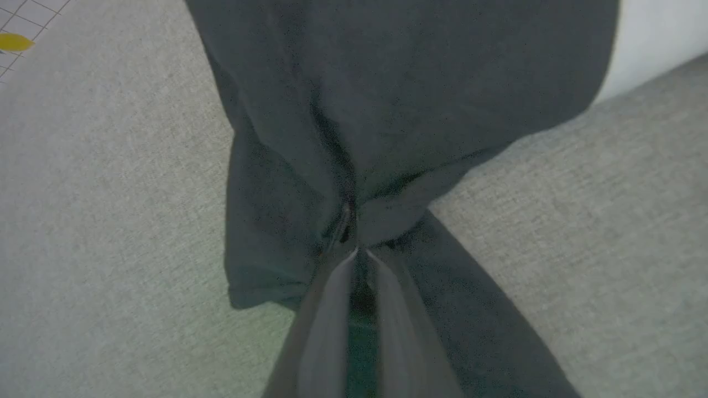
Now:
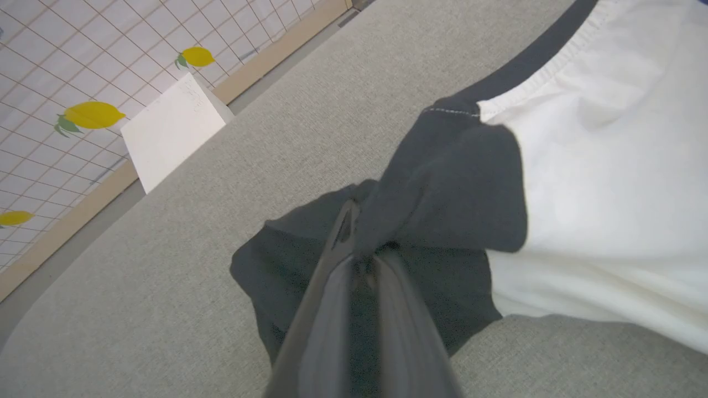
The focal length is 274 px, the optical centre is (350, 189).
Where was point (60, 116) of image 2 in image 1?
out of view
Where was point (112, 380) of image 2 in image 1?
[47, 136]
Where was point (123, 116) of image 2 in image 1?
out of view
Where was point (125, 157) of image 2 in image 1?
out of view
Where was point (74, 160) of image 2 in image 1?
out of view
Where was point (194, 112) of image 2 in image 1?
out of view
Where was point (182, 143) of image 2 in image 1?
out of view
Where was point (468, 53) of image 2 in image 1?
out of view
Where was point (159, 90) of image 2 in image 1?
out of view
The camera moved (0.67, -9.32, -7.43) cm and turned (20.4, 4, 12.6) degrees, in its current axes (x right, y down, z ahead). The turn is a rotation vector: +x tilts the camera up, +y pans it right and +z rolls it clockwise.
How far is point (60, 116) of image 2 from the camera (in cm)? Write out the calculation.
Match in image 1: out of view, so can't triangulate
Depth by eye ≈ 55.4 cm
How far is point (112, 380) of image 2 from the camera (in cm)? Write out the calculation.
Match in image 1: (47, 136)
Lens distortion: too large to triangulate
Depth by eye ≈ 20.8 cm
